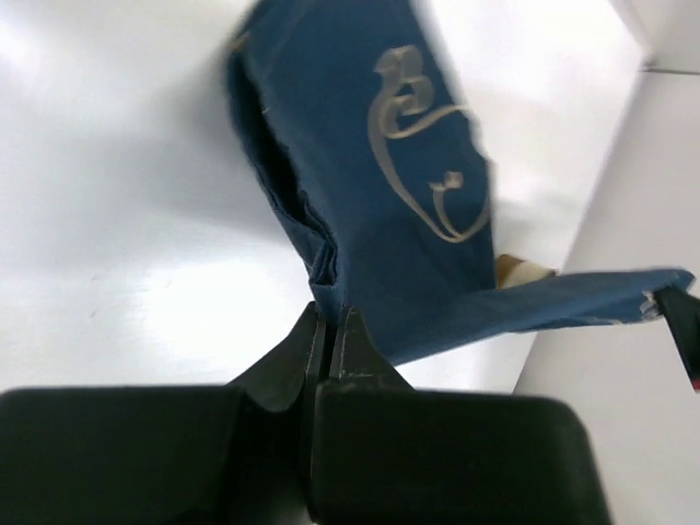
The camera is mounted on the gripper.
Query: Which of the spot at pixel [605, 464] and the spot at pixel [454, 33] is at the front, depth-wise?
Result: the spot at pixel [454, 33]
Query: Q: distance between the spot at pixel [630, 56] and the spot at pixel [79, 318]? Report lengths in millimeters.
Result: 851 mm
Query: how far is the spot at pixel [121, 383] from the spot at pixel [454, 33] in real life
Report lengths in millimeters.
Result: 418 mm
